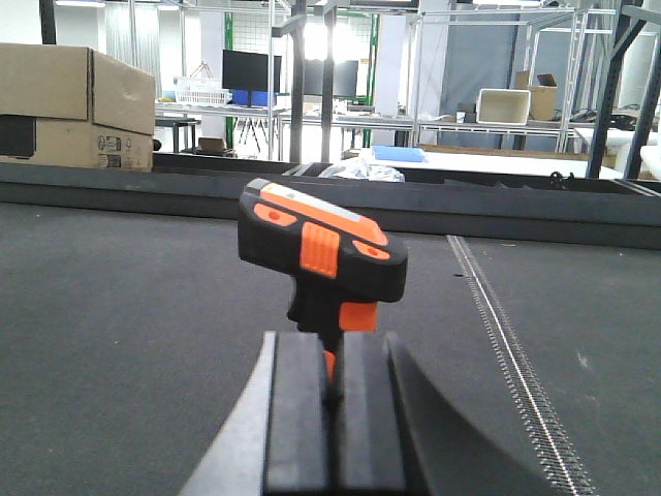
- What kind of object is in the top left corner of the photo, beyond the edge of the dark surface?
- A cardboard box
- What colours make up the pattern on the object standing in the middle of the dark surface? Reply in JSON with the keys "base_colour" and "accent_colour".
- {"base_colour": "black", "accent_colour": "orange"}
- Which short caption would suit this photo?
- Handheld device on a dark work surface
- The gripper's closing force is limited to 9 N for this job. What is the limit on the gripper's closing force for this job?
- The gripper's closing force is limited to 9 N.
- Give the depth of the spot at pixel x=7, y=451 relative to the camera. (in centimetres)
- 33.9 centimeters
